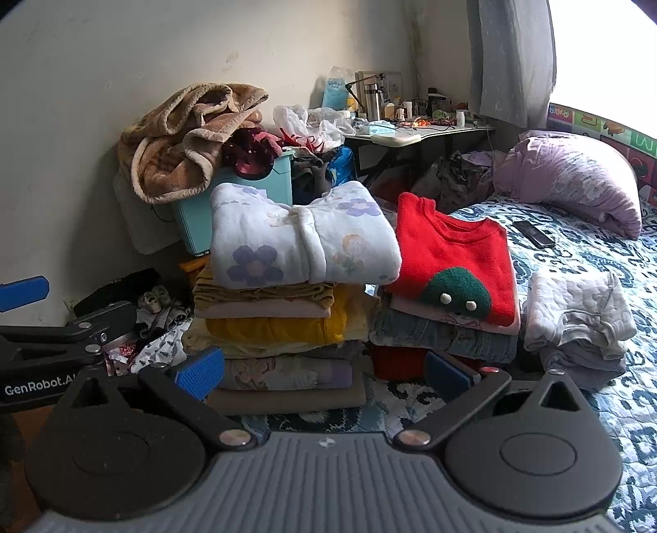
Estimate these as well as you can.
**Question:** Point to a red sweater, then give the depth in inches.
**Answer:** (451, 253), 15.6 inches

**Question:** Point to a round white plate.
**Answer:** I don't see a round white plate.

**Question:** What depth does the camera see the purple pillow at, in inches?
**Answer:** That's 33.1 inches.

**Question:** What's the z-distance of the teal bin from the camera, in inches?
**Answer:** Roughly 38.3 inches.

**Question:** Is a brown blanket visible?
**Answer:** yep

